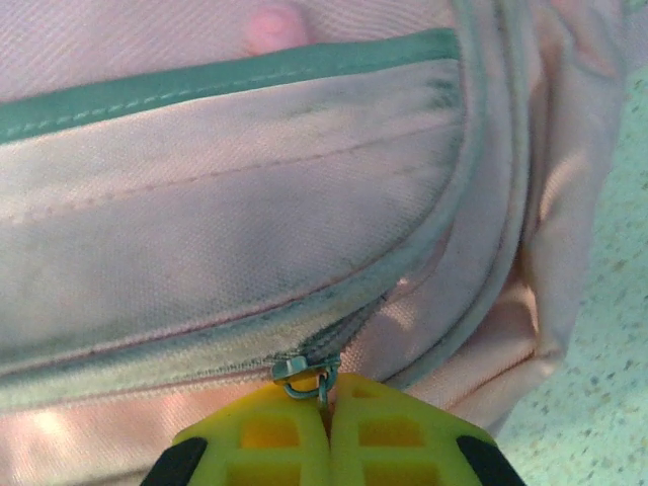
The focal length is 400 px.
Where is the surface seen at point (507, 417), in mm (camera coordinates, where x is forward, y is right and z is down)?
(172, 80, 75)

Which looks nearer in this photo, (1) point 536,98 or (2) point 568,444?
(1) point 536,98

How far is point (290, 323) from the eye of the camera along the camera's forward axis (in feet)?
0.311

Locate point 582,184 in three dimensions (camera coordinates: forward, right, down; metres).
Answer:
(0.134, 0.088, -0.021)

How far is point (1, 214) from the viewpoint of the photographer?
109 mm

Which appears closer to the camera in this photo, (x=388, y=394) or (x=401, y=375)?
(x=388, y=394)

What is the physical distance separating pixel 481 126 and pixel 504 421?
0.419 feet

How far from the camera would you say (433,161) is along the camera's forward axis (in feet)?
0.381

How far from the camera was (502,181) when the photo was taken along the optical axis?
0.129 m

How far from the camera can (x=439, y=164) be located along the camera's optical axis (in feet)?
0.381

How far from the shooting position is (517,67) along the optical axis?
0.430ft

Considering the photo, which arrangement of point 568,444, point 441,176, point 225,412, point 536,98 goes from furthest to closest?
point 568,444 → point 536,98 → point 441,176 → point 225,412

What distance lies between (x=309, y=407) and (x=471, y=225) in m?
0.081

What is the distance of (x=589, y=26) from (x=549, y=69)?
2.1cm

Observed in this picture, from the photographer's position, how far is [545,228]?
13.5cm

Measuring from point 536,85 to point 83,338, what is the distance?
0.519 feet

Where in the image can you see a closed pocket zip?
[354, 324]

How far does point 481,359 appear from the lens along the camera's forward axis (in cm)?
13.7
